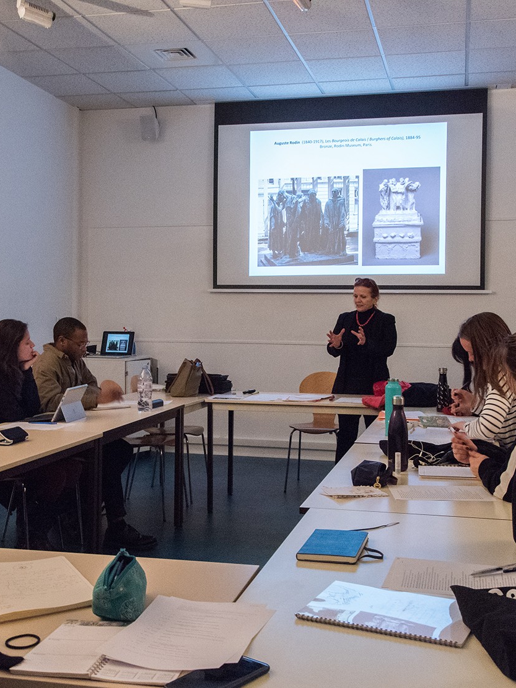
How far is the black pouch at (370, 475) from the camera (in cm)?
254.7
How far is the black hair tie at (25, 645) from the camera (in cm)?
135.3
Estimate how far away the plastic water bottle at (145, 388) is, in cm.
431.2
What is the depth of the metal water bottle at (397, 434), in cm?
264.3
